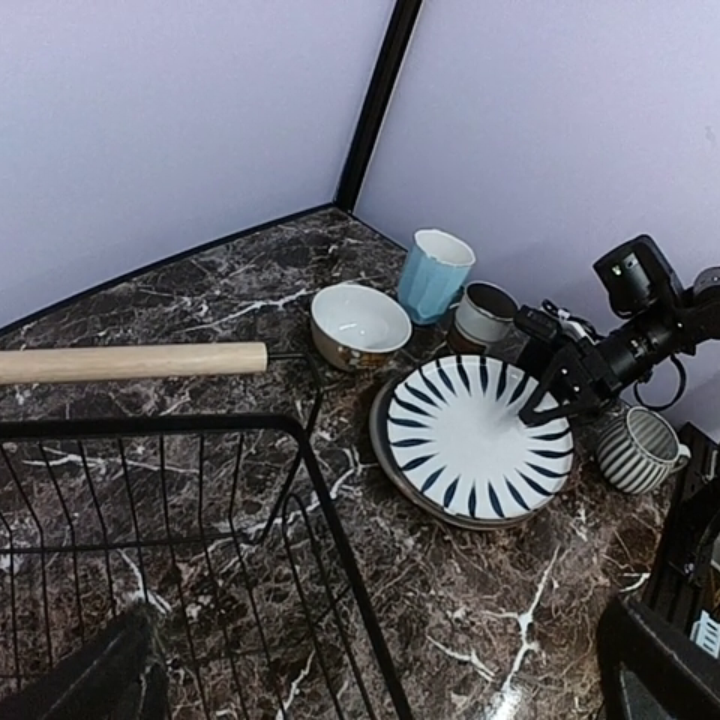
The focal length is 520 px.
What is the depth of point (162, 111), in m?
0.517
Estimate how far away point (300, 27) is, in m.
0.591
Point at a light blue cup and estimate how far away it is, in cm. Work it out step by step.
Pixel: (438, 263)
Edges: (406, 265), (458, 291)
Size in pixels = √((458 − 406)² + (291 − 265)²) = 58 px
Physical size ≈ 7.4 cm
Depth = focal length × physical size / size in pixels = 520 × 7.4 / 58 = 66.3 cm
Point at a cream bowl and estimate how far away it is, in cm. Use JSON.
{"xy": [359, 326], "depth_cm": 61.0}
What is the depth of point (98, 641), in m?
0.072
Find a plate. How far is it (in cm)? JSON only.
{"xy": [455, 446], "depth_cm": 51.6}
